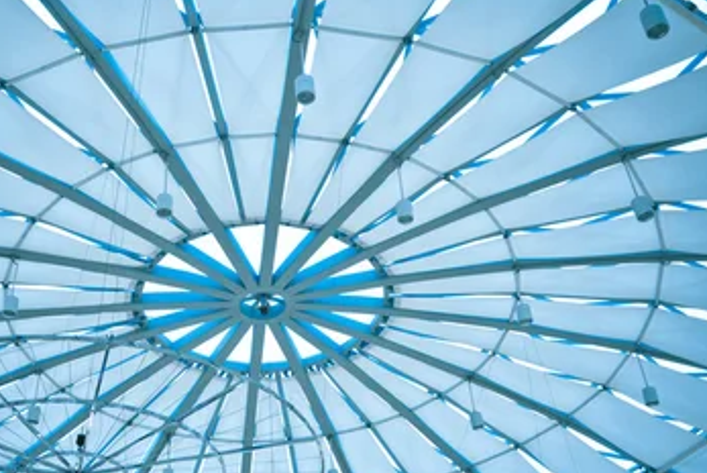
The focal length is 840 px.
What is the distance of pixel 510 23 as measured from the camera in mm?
17748

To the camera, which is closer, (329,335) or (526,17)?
(526,17)

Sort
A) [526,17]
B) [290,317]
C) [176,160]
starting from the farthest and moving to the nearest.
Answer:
[290,317] → [176,160] → [526,17]

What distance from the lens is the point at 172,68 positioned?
61.0 ft

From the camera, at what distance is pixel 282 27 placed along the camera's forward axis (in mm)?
17851

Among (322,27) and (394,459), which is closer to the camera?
(322,27)

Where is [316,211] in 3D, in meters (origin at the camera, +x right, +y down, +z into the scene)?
(-1.09, -0.74, 24.58)

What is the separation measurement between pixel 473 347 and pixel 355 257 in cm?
611

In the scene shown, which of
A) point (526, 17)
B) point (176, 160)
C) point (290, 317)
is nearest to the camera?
point (526, 17)

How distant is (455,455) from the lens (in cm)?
3002

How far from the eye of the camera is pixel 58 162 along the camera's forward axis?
20.5 meters

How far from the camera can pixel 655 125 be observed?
2036cm

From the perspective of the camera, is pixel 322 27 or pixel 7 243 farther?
pixel 7 243

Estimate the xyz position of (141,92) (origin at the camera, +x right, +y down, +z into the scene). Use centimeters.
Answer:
(-488, -331, 1910)

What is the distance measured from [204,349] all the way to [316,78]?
13667mm

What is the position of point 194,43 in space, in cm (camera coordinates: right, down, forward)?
(-342, -412, 1793)

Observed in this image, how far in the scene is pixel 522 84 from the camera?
19.5m

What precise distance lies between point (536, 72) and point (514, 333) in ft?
33.5

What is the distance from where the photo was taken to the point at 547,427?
1156 inches

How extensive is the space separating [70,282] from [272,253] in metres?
6.56

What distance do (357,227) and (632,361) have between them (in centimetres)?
964

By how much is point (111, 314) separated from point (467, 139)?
13060 mm

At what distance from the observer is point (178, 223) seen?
947 inches
